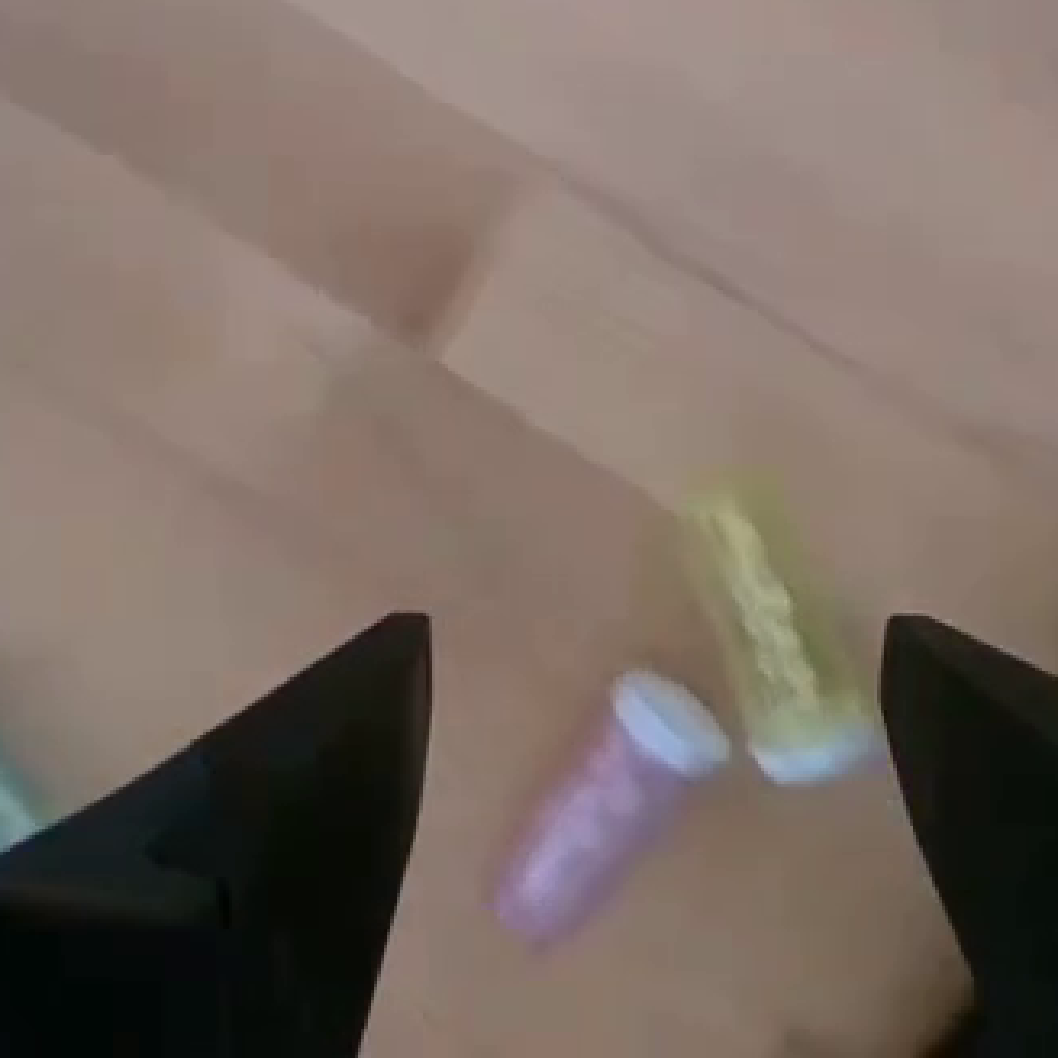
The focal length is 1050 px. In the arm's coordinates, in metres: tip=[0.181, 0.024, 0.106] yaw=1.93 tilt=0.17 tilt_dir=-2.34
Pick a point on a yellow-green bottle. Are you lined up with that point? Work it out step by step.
Yellow-green bottle: at (769, 637)
Going straight down, the gripper lands at: (665, 452)
Gap right in the image: about 0.025 m
Gap up in the image: about -0.042 m
Image right, in the arm's axes = (cos(yaw), sin(yaw)) = (cos(1.93), sin(1.93)) = (-0.352, 0.936)
Image up, in the arm's axes = (-sin(yaw), cos(yaw)) = (-0.936, -0.352)
Move = gap right * image right + gap up * image up = 0.025 * (-0.352, 0.936) + (-0.042) * (-0.936, -0.352) = (0.031, 0.038) m
Target = tip + move = (0.181, 0.024) + (0.031, 0.038) = (0.212, 0.062) m
Length of the move = sqrt(0.031^2 + 0.038^2) = 0.049 m
Lined up (within 0.02 m)? 0.049 >= 0.02, so no
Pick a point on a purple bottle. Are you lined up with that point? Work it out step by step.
Purple bottle: at (598, 817)
Going straight down, the gripper lands at: (665, 452)
Gap right in the image: about -0.014 m
Gap up in the image: about -0.086 m
Image right, in the arm's axes = (cos(yaw), sin(yaw)) = (cos(1.93), sin(1.93)) = (-0.352, 0.936)
Image up, in the arm's axes = (-sin(yaw), cos(yaw)) = (-0.936, -0.352)
Move = gap right * image right + gap up * image up = -0.014 * (-0.352, 0.936) + (-0.086) * (-0.936, -0.352) = (0.085, 0.017) m
Target = tip + move = (0.181, 0.024) + (0.085, 0.017) = (0.266, 0.041) m
Length of the move = sqrt(0.085^2 + 0.017^2) = 0.087 m
Lined up (within 0.02 m)? 0.087 >= 0.02, so no
